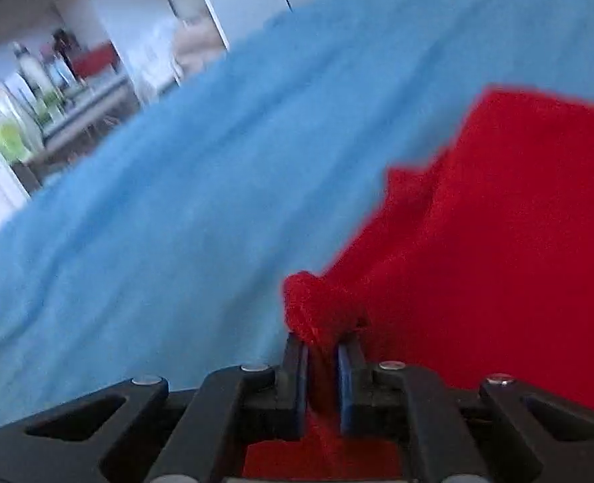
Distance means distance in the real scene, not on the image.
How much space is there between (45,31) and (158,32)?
0.312 m

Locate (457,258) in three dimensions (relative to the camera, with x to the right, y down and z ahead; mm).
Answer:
(58, 6, 174)

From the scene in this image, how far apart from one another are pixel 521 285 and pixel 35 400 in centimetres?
28.8

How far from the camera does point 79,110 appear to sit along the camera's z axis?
3.263ft

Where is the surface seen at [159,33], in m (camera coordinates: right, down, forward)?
(-0.324, -0.482, 1.060)

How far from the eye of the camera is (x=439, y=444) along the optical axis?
6.7 cm

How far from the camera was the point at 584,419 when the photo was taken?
0.229ft

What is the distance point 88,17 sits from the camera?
1052 mm

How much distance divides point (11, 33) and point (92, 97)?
307 millimetres

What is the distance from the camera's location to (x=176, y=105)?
533mm

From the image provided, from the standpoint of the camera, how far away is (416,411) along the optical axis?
3.06 inches

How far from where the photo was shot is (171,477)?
6.1 centimetres

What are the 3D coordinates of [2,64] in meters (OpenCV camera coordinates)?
(-0.714, -0.423, 0.994)

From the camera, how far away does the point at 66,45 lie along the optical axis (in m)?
1.090

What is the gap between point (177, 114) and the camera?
1.694ft
